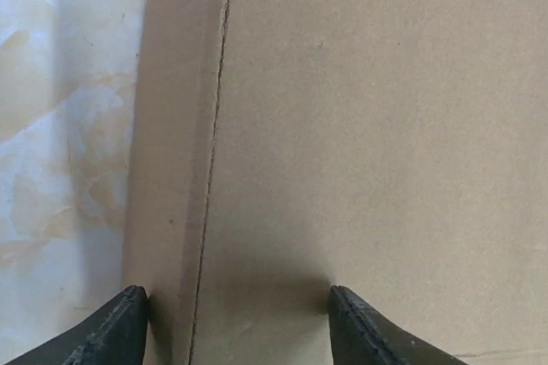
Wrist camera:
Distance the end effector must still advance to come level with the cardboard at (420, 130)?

about 4.6cm

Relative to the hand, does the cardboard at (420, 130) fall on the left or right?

right

